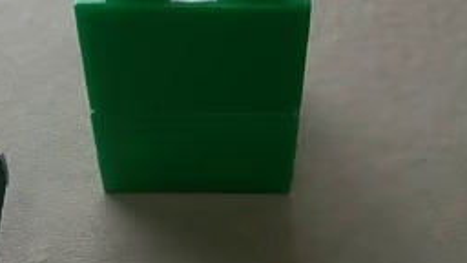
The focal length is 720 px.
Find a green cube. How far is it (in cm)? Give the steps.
Position in the image: (194, 39)
Opposite edges: (79, 33), (309, 33)
Size in the image = 309 - 79 = 230 px
Real size ≈ 3.3 cm
Depth = focal length * real size / size in the image = 720 * 3.3 / 230 = 10.3 cm
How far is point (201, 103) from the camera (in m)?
0.109
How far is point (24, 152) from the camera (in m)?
0.132
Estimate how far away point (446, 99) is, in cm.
13.8
